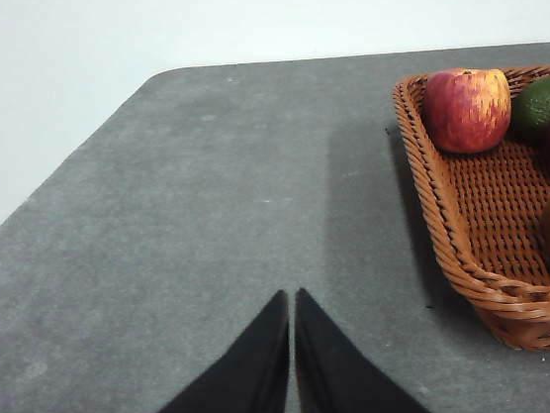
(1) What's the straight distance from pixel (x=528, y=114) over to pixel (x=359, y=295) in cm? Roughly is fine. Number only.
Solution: 22
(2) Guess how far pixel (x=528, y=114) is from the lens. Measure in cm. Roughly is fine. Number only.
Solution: 36
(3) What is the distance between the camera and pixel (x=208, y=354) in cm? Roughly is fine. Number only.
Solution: 26
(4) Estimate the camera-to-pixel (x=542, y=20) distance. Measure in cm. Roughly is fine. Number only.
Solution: 64
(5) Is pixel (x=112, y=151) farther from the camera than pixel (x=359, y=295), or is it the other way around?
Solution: pixel (x=112, y=151)
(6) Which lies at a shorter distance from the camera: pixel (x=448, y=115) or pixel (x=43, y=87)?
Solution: pixel (x=448, y=115)
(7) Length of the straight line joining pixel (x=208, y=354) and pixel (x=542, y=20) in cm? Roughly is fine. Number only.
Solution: 68
